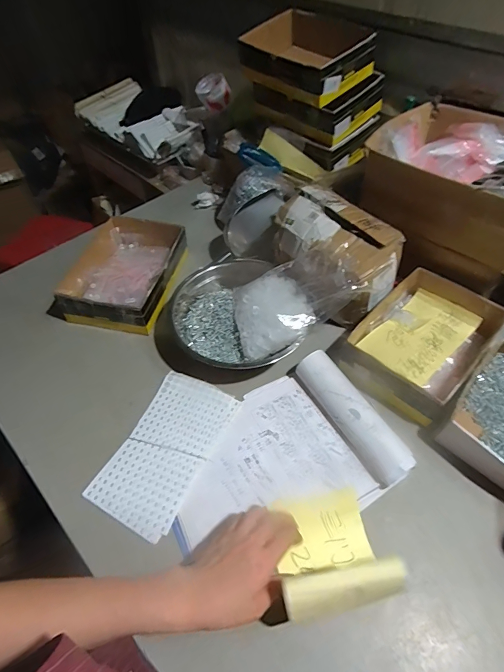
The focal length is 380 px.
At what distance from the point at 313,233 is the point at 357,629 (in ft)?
1.821

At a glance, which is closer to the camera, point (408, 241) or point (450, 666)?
point (450, 666)

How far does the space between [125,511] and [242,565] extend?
7.68 inches

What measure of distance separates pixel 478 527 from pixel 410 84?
0.812 m

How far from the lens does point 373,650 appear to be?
0.428 metres

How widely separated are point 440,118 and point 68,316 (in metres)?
0.834

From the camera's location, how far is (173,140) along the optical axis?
1056mm

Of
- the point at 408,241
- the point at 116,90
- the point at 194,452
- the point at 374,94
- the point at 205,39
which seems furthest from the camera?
the point at 116,90

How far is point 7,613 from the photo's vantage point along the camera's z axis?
0.333 m

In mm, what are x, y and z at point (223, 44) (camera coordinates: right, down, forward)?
(-76, -782, 1014)

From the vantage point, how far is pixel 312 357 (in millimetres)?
610

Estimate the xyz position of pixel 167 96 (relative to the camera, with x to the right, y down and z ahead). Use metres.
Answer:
(-0.278, -0.782, 1.236)

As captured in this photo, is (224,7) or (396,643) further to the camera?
(224,7)

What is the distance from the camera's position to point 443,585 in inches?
18.31

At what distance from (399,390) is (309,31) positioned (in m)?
0.808

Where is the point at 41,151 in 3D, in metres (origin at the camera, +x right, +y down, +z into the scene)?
(-1.289, -1.125, 2.302)

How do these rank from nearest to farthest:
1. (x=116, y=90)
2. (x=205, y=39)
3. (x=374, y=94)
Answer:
(x=374, y=94)
(x=205, y=39)
(x=116, y=90)

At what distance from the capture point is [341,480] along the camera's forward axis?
52.7 centimetres

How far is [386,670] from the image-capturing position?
41.6cm

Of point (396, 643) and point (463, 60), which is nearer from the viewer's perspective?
point (396, 643)

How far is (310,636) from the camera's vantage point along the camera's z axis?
444 mm

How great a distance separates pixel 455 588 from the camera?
0.463 metres

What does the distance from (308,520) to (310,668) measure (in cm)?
15.0
